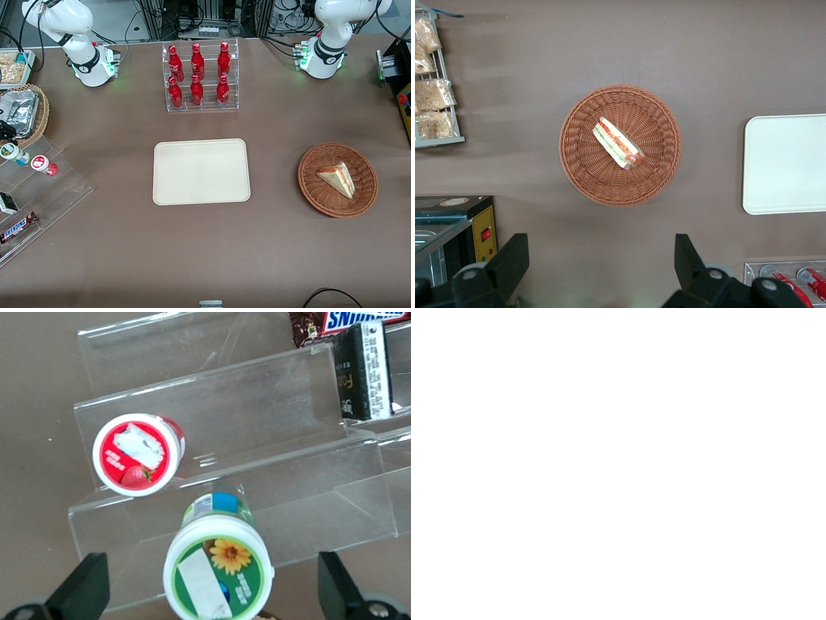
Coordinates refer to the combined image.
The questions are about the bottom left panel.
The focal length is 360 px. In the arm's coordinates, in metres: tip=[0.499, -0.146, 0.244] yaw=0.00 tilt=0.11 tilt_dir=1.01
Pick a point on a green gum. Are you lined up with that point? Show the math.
Green gum: at (218, 569)
Spot straight below the gripper: (215, 540)
Gap right in the image ≈ 0.001 m
Gap up in the image ≈ -0.013 m
Image right, in the arm's axes = (cos(yaw), sin(yaw)) = (cos(0.00), sin(0.00)) = (1.000, 0.000)
Image up, in the arm's axes = (-sin(yaw), cos(yaw)) = (0.000, 1.000)
Move = gap right × image right + gap up × image up = 0.001 × (1.000, 0.000) + (-0.013) × (0.000, 1.000) = (0.001, -0.013) m
Target = tip + move = (0.499, -0.146) + (0.001, -0.013) = (0.500, -0.159) m
Length of the move = √(0.001² + (-0.013)²) = 0.013 m
Lined up (within 0.02 m)? 0.013 < 0.02, so yes
